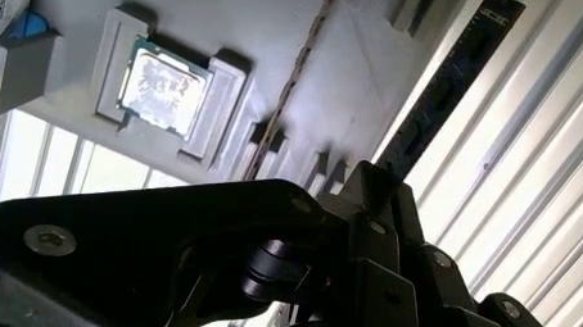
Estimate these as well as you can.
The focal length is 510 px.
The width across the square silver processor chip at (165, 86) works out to 3.6 cm.
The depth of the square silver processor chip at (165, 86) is 23.5 cm.
